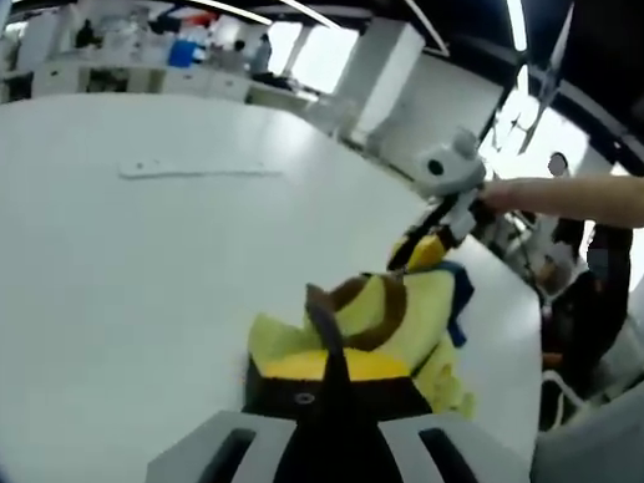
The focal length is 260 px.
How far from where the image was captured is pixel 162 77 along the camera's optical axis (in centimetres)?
151.1

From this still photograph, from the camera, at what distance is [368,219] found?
17.91 inches

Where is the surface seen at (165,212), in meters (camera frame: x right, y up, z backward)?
(-0.174, 0.032, -0.255)

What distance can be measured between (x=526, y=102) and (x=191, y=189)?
184.42 inches

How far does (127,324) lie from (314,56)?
580.7 cm

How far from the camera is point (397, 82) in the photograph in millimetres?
3697

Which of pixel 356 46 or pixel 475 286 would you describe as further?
pixel 356 46

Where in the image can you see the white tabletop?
(87,270)

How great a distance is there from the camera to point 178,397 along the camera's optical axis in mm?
124

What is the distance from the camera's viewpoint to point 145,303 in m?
0.164

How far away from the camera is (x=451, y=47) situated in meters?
3.293

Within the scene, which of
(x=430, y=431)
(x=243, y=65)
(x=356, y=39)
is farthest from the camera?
(x=356, y=39)

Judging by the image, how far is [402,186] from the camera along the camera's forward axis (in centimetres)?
78.8

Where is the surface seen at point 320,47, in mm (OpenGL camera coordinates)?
(-75, 3963, -4375)

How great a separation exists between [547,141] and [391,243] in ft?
12.680

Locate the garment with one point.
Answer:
(380, 320)

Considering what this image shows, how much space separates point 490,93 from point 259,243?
4778 mm

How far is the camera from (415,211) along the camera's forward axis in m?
0.619

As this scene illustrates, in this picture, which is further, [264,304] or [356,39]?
[356,39]
